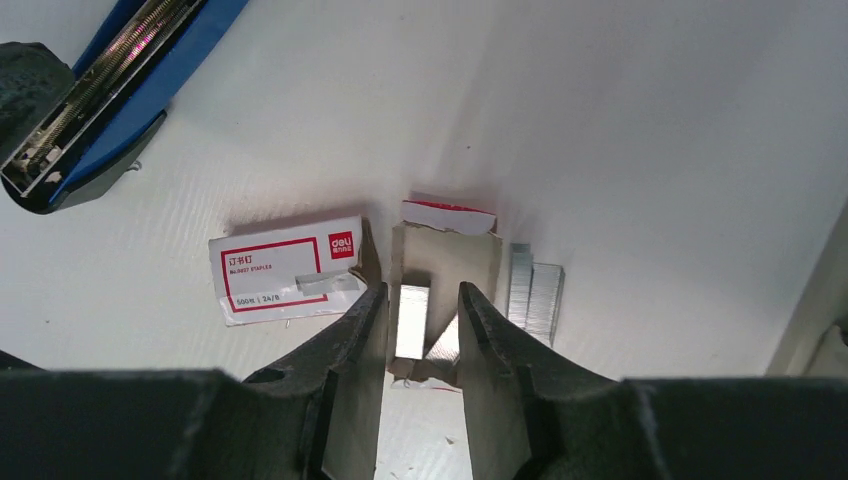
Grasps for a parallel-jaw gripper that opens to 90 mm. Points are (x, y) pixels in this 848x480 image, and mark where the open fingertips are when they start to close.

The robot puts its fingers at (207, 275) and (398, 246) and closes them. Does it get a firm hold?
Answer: Yes

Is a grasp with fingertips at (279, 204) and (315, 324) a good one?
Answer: Yes

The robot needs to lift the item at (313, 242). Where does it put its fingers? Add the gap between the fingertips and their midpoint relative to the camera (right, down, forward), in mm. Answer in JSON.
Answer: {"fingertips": [[281, 197], [317, 329]], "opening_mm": 61, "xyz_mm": [-55, 11, 184]}

